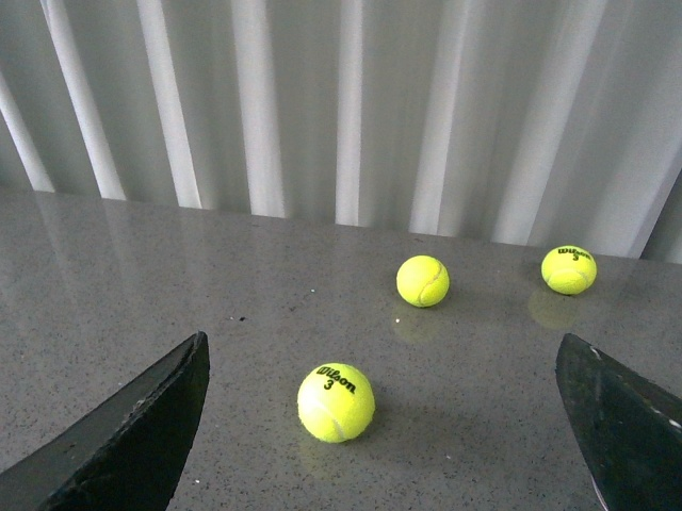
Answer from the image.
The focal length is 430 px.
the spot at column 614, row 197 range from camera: 65.0cm
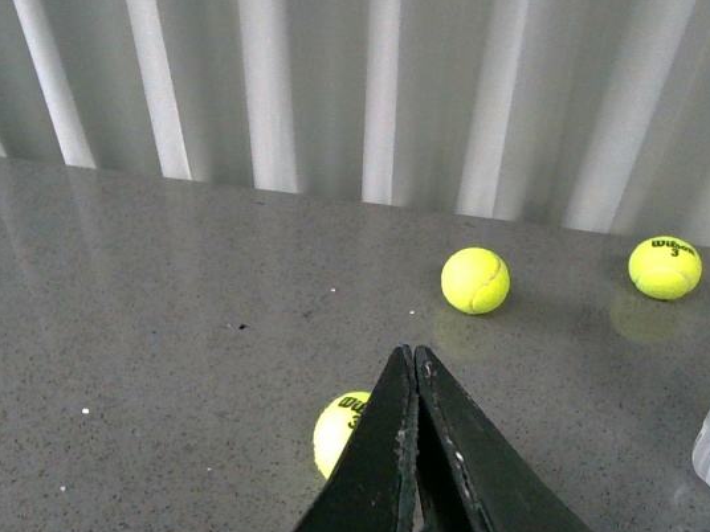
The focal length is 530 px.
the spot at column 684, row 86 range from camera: 57.3cm
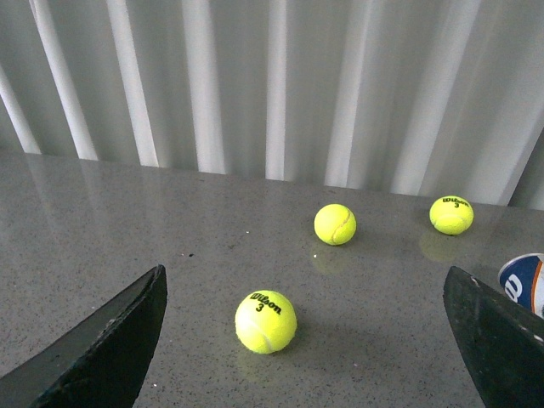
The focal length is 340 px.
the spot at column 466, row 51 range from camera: 55.9cm
